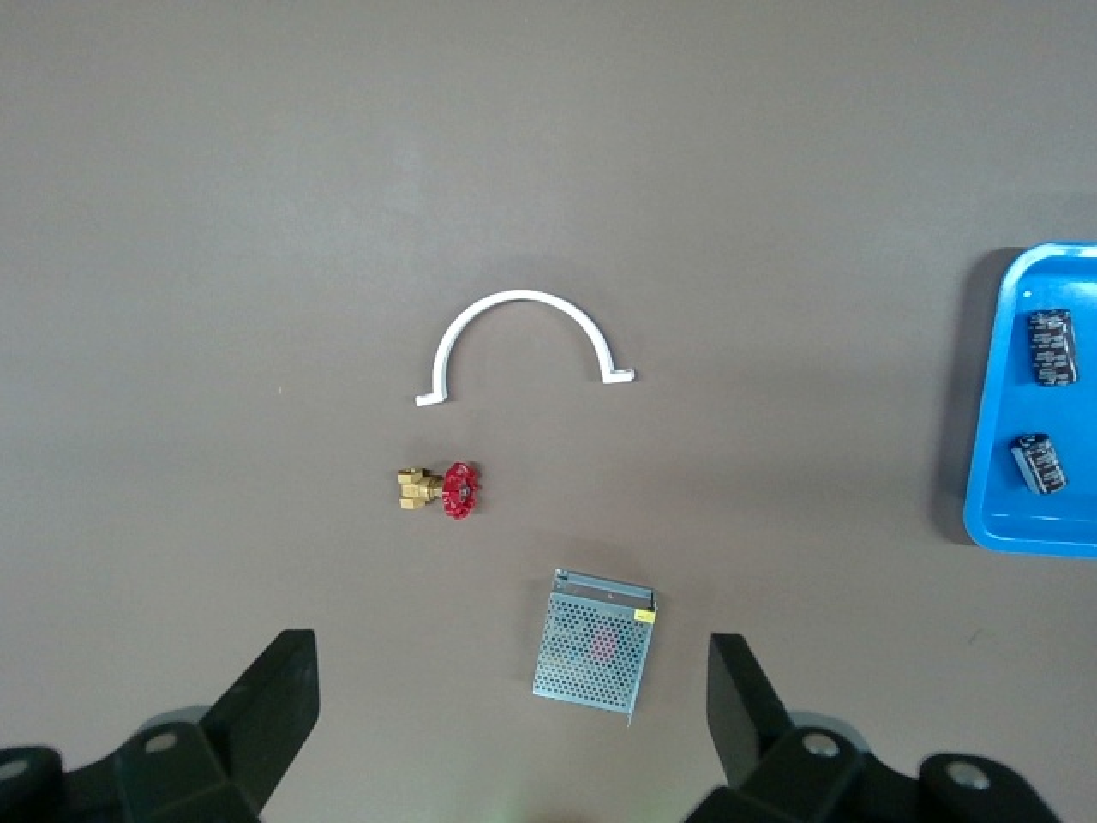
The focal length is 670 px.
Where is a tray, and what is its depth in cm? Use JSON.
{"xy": [1007, 518], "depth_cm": 59.7}
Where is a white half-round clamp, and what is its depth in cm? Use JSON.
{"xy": [611, 376], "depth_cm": 58.6}
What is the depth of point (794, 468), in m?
0.61
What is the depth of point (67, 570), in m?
0.70
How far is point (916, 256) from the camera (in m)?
0.57
